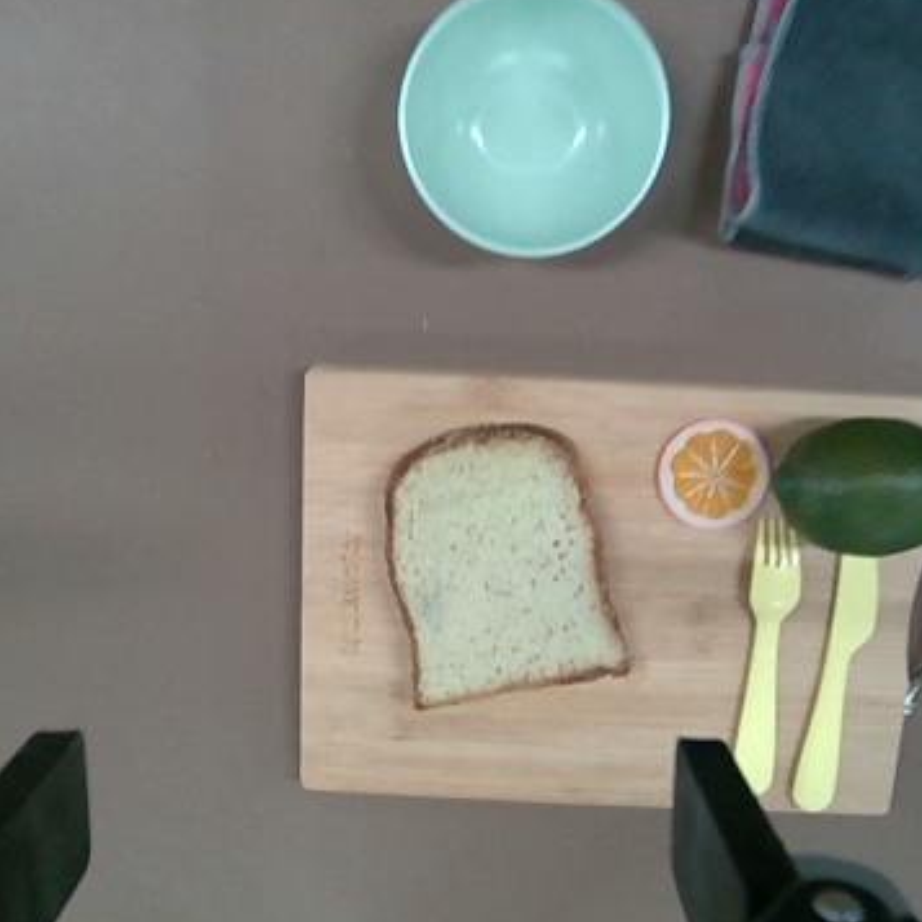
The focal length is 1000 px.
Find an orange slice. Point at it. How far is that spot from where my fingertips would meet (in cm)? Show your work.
Where the fingertips would meet: pixel (390, 763), depth ≈ 16.4 cm
Orange slice: pixel (716, 466), depth ≈ 50.7 cm
Forward = object depth - fingertip depth = 50.7 - 16.4 = 34.3 cm
Right of the fingertips ≈ 14.3 cm
Down from the fingertips ≈ -2.6 cm
Total distance = √(forward² + right² + down²) = √(34.3² + 14.3² + (-2.6)²) = 37.3 cm
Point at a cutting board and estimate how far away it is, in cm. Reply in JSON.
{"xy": [579, 742], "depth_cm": 54.5}
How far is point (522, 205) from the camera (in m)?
0.481
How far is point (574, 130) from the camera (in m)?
0.478
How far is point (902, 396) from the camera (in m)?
0.509
